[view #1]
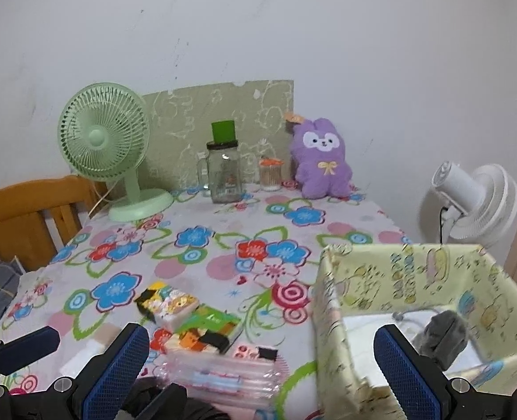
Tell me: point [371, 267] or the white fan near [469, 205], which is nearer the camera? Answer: Point [371, 267].
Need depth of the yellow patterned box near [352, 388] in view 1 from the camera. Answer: 11.4 cm.
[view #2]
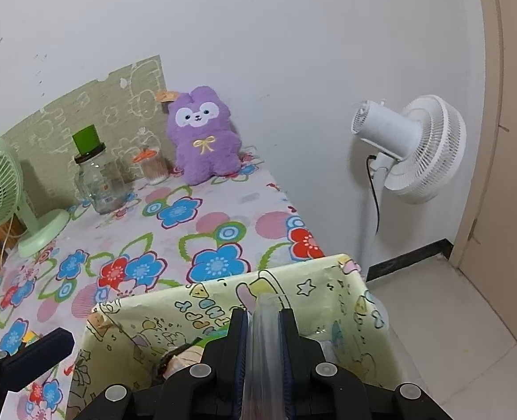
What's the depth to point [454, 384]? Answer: 64.4 cm.
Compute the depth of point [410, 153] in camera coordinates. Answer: 55.6 cm.
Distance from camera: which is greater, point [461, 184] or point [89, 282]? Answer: Point [461, 184].
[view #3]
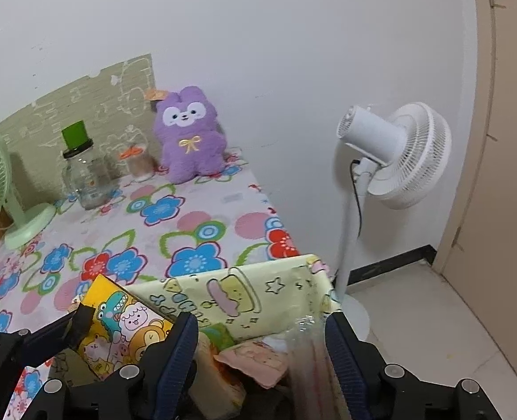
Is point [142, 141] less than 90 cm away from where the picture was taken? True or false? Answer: True.
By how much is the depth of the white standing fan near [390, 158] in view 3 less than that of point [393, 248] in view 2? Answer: 44.7 cm.
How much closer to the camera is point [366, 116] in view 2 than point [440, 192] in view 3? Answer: 43.3 cm.
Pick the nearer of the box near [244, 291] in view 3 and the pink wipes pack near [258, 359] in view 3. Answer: The pink wipes pack.
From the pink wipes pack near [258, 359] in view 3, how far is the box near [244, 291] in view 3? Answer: 4.9 cm.
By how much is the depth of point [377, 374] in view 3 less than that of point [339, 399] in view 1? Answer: 6.0 cm.
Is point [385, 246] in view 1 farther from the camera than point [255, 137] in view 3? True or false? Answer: False.
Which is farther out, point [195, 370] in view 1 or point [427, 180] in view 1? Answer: Point [427, 180] in view 1.
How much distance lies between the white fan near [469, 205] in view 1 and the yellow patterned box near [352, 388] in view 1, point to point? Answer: 73.5 cm.
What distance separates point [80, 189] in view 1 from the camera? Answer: 68.7 cm.
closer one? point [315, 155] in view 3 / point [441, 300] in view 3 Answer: Point [315, 155] in view 3.
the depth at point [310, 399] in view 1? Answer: 19.5 cm.
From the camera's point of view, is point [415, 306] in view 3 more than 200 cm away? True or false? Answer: False.
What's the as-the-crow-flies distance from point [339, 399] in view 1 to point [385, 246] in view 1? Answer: 15.8 cm.
